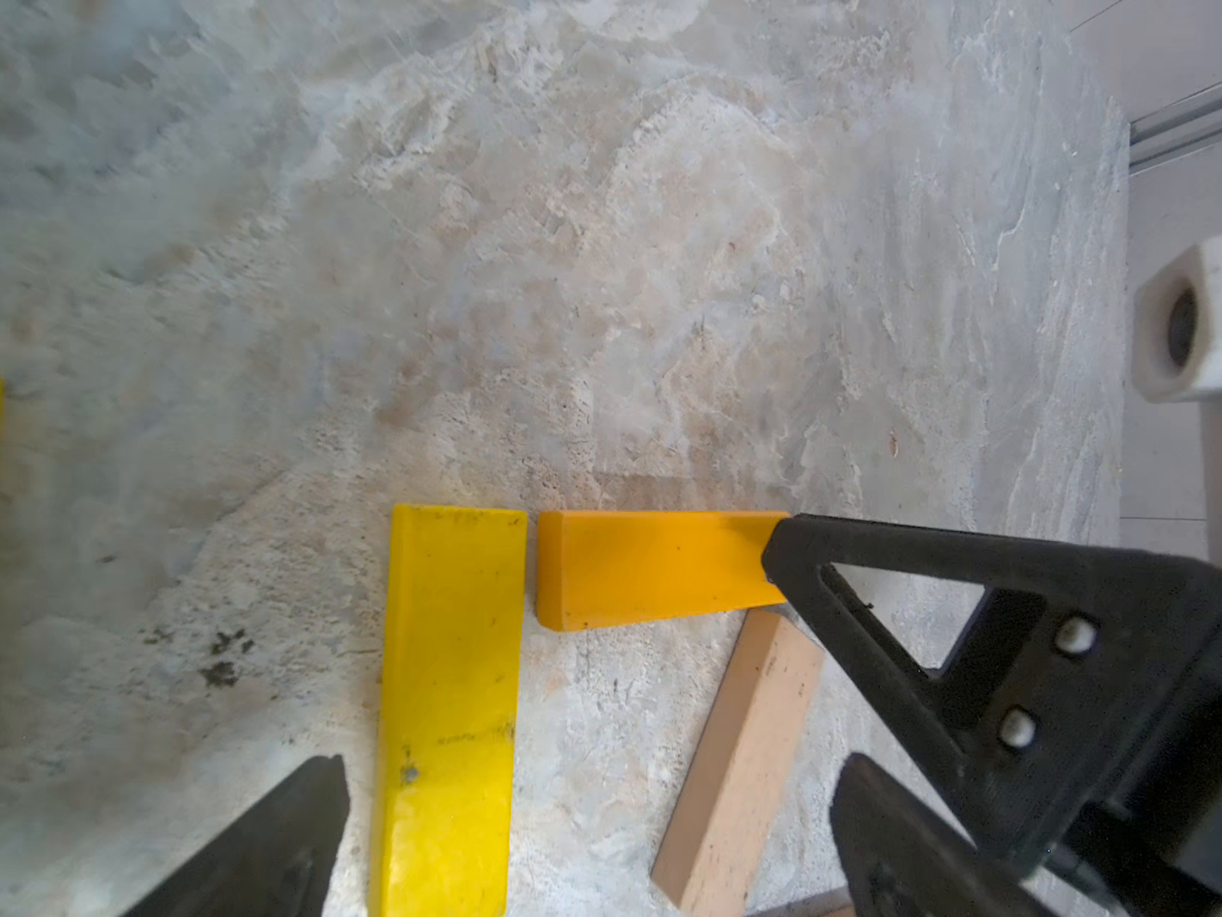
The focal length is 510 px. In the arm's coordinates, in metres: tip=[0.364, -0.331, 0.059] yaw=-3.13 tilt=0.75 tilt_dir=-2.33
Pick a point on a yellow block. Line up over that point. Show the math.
Yellow block: pixel (458, 552)
Going straight down, the gripper lands at: (518, 715)
Offset right in the image ≈ -0.015 m
Offset up in the image ≈ 0.036 m
Image right, in the arm's axes = (cos(yaw), sin(yaw)) = (cos(-3.13), sin(-3.13)) = (-1.000, -0.012)
Image up, in the arm's axes = (-sin(yaw), cos(yaw)) = (0.012, -1.000)
Move = offset right × image right + offset up × image up = -0.015 × (-1.000, -0.012) + 0.036 × (0.012, -1.000) = (0.015, -0.036) m
New position = tip + move = (0.364, -0.331) + (0.015, -0.036) = (0.379, -0.367) m
Length of the move = √(0.015² + (-0.036)²) = 0.039 m
Lined up before the move (within 0.02 m)? 0.039 ≥ 0.02, so no
